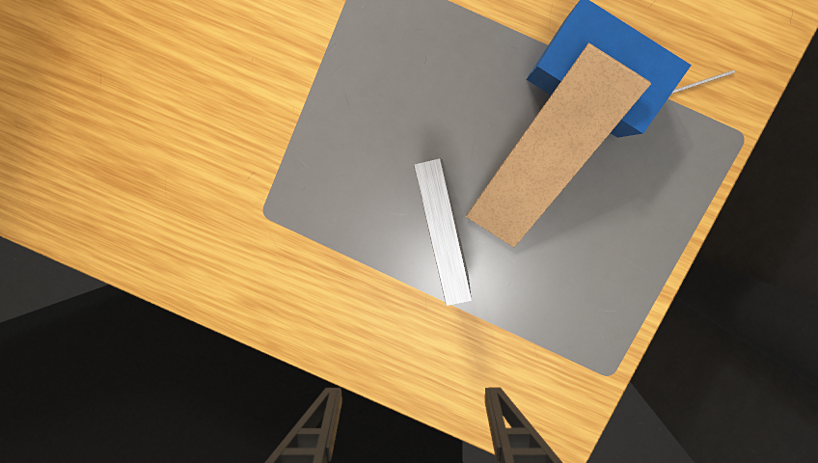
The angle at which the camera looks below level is 80 degrees.
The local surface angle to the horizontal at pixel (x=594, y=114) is 26 degrees.
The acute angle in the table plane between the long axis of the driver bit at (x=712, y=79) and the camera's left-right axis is 18 degrees.
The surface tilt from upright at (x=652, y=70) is 90 degrees.
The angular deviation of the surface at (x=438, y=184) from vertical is 90 degrees.
